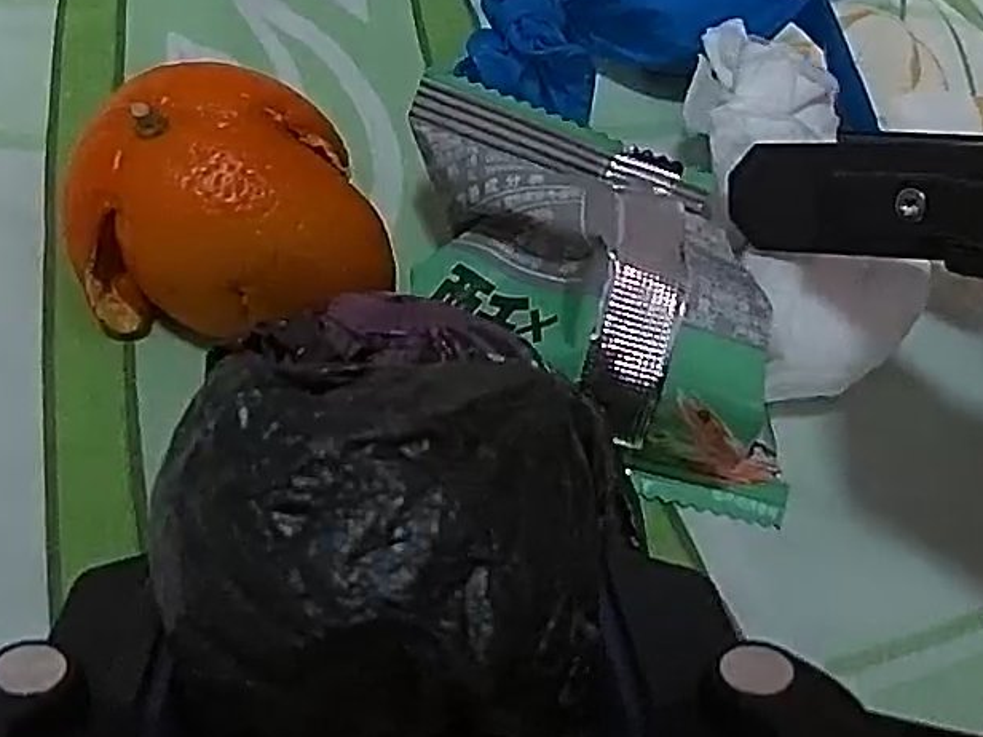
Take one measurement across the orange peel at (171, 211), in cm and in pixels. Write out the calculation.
Actual size ~ 5.1 cm
Edges: (61, 249), (347, 153)
Size in pixels = sqrt((347 - 61)**2 + (249 - 153)**2) = 302 px
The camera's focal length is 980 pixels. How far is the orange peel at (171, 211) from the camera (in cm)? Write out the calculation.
Depth = focal length * actual size / size in pixels = 980 * 5.1 / 302 = 16.5 cm
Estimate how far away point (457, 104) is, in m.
0.177
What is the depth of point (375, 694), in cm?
7.5
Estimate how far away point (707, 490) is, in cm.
15.1
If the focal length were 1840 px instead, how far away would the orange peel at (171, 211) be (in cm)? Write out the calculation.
Depth = focal length * actual size / size in pixels = 1840 * 5.1 / 302 = 31.1 cm
